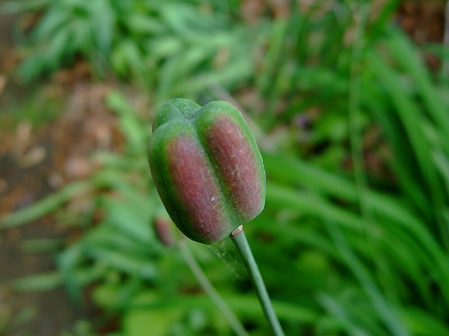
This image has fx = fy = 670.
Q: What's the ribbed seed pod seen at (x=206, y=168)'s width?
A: 0.8 inches
